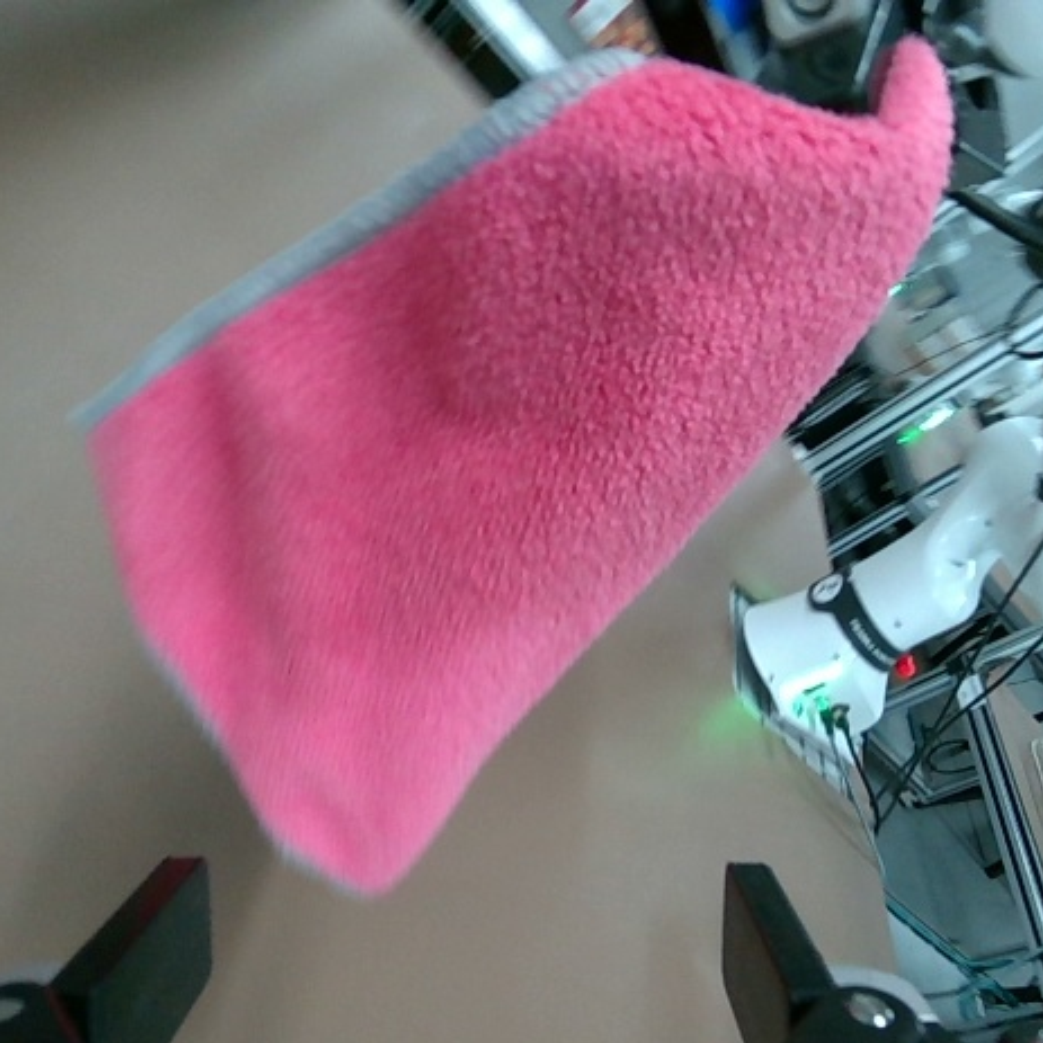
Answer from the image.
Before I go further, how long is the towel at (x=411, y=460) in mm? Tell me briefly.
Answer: About 199 millimeters, I think.
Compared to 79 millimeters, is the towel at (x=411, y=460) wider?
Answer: Yes.
